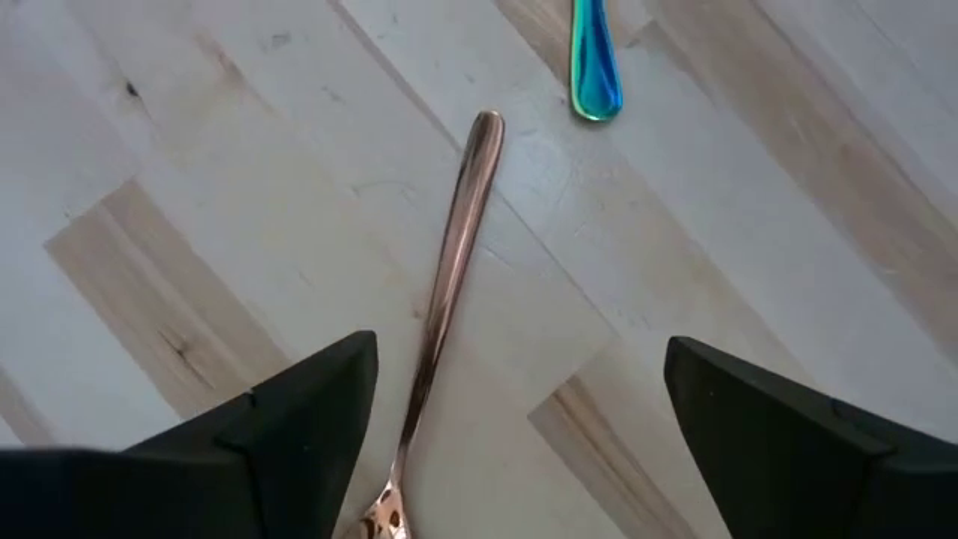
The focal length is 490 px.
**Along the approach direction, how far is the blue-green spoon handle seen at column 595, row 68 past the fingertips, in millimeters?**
Roughly 92 mm.

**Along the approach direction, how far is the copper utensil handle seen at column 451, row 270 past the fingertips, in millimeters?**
Roughly 63 mm.

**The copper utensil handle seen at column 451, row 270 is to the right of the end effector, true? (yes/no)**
No.

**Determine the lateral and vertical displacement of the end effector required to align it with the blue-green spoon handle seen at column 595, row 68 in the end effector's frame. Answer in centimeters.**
Right 3.0 cm and up 6.3 cm.

